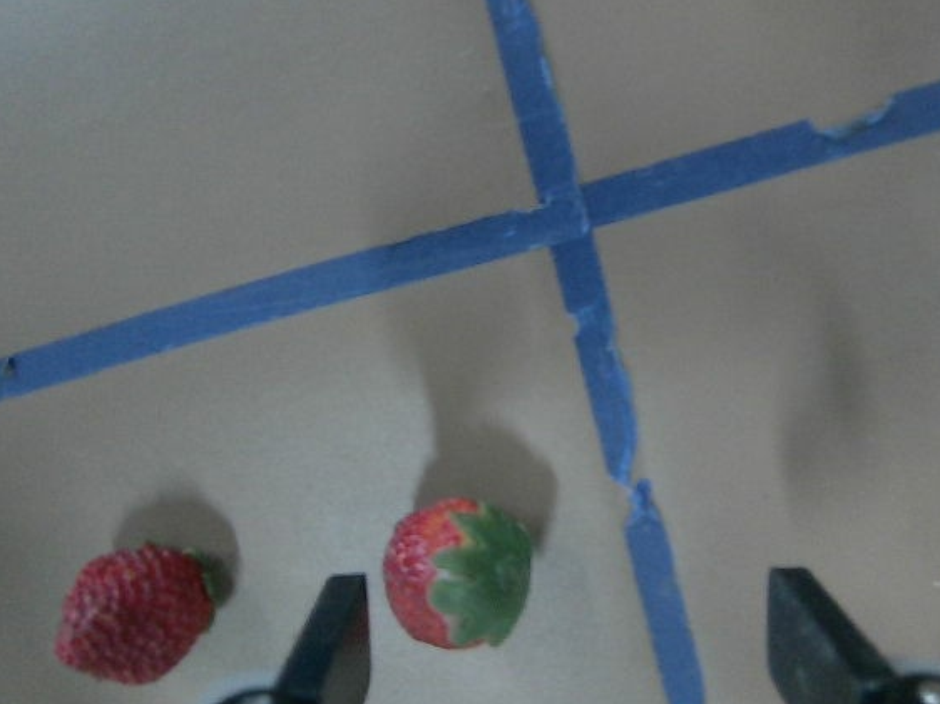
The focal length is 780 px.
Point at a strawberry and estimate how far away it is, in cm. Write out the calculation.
Position in the image: (457, 556)
Edges: (457, 499), (457, 647)
Size in the image = 647 − 499 = 148 px
Actual size ≈ 3.0 cm
Distance from the camera = focal length × actual size / size in the image = 780 × 3.0 / 148 = 15.8 cm
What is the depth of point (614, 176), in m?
0.168
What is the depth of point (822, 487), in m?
0.176
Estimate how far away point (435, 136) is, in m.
0.169
